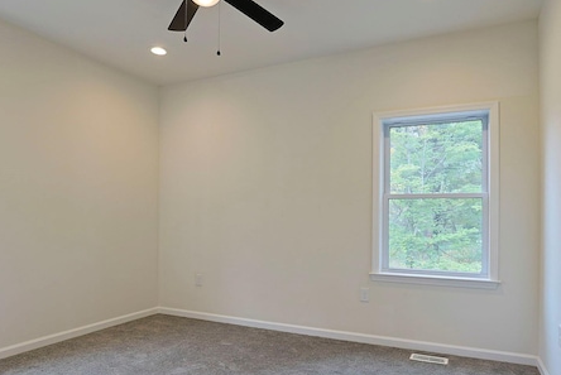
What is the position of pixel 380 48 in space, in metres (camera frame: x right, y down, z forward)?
(0.91, -1.25, 3.64)

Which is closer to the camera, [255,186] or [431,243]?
[431,243]

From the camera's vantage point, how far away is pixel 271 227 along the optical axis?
4060 millimetres

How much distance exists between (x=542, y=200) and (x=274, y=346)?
2468 millimetres

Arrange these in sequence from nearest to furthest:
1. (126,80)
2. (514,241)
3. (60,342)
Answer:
(514,241) → (60,342) → (126,80)

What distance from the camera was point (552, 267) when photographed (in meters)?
2.47

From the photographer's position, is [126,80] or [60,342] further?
[126,80]

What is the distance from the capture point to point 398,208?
11.7 ft

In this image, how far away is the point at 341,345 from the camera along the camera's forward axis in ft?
11.3

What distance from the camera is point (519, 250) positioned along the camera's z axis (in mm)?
2999

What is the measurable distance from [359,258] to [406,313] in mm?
632

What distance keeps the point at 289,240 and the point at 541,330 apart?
2247 millimetres

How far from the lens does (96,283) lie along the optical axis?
161 inches

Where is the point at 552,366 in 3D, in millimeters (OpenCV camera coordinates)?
(1766, 1162, 2395)

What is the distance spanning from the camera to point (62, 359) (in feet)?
10.6

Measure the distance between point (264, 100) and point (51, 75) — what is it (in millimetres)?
1924

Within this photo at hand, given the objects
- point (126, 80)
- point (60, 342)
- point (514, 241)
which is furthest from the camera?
point (126, 80)

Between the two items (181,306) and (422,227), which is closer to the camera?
(422,227)

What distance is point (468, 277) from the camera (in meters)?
3.20

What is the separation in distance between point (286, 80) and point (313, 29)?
0.76 metres

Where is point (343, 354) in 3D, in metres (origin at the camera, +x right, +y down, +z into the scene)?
(0.53, 1.40, 3.22)

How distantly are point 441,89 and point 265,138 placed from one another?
1.74 meters

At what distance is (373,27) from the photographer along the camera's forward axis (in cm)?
331
